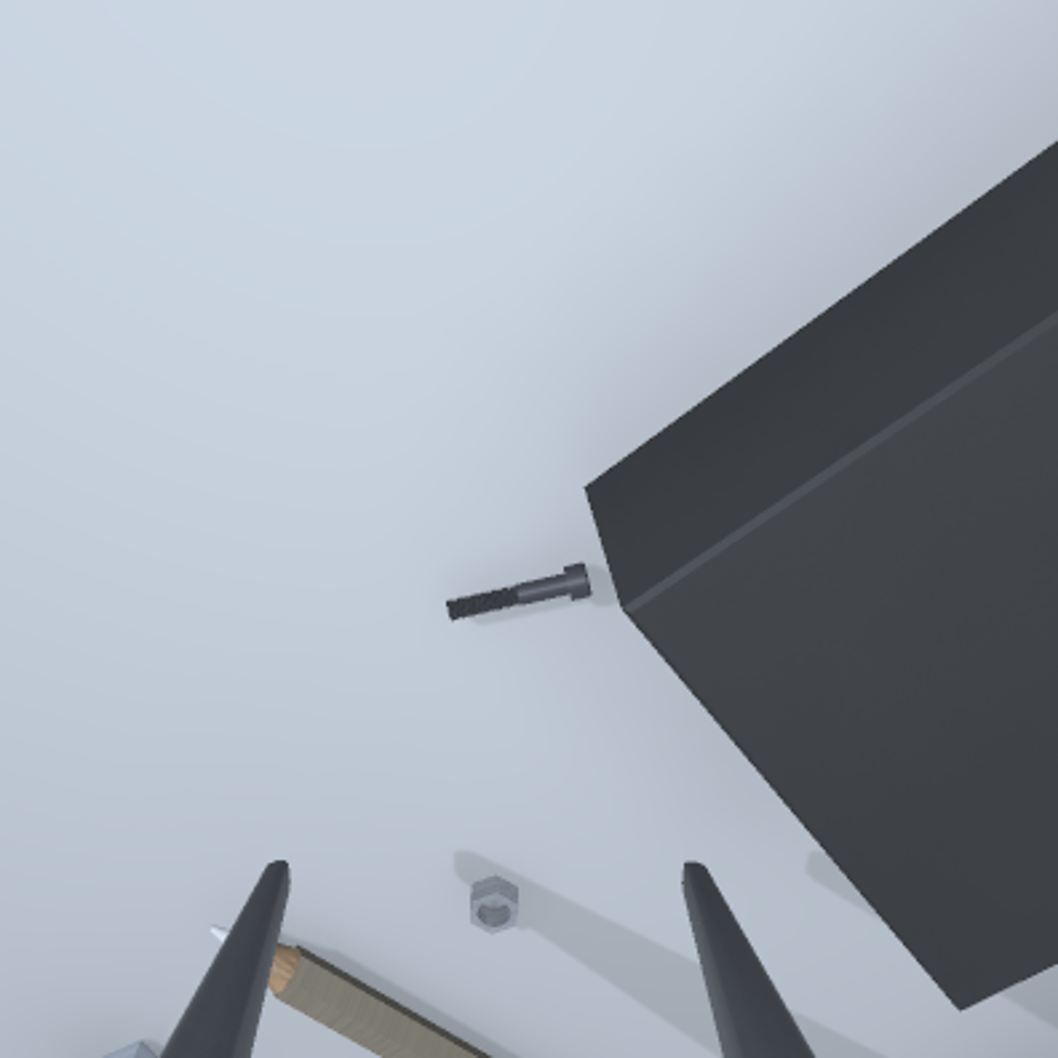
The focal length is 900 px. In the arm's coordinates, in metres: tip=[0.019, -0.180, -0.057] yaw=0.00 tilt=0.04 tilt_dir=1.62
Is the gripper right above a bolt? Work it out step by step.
Bolt: at (524, 594)
Spot straight below the gripper: (485, 781)
Error right in the image: about 0.008 m
Error up in the image: about 0.043 m
Image right, in the arm's axes = (cos(yaw), sin(yaw)) = (cos(0.00), sin(0.00)) = (1.000, 0.000)
Image up, in the arm's axes = (-sin(yaw), cos(yaw)) = (0.000, 1.000)
Move = error right * image right + error up * image up = 0.008 * (1.000, 0.000) + 0.043 * (0.000, 1.000) = (0.008, 0.043) m
Target = tip + move = (0.019, -0.180) + (0.008, 0.043) = (0.027, -0.137) m
Length of the move = sqrt(0.008^2 + 0.043^2) = 0.044 m
Lined up (within 0.02 m)? 0.044 >= 0.02, so no
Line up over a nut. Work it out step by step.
Nut: at (498, 915)
Spot straight below the gripper: (485, 781)
Error right in the image: about 0.003 m
Error up in the image: about -0.032 m
Image right, in the arm's axes = (cos(yaw), sin(yaw)) = (cos(0.00), sin(0.00)) = (1.000, 0.000)
Image up, in the arm's axes = (-sin(yaw), cos(yaw)) = (0.000, 1.000)
Move = error right * image right + error up * image up = 0.003 * (1.000, 0.000) + (-0.032) * (0.000, 1.000) = (0.003, -0.032) m
Target = tip + move = (0.019, -0.180) + (0.003, -0.032) = (0.022, -0.212) m
Length of the move = sqrt(0.003^2 + (-0.032)^2) = 0.032 m
Already lined up (within 0.02 m)? 0.032 >= 0.02, so no
